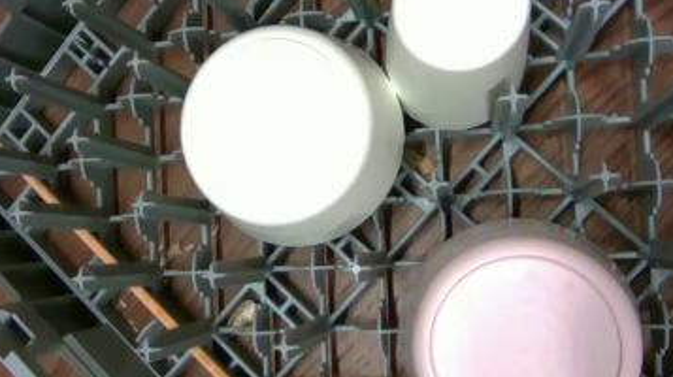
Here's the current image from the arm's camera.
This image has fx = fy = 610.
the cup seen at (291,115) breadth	11.4 centimetres
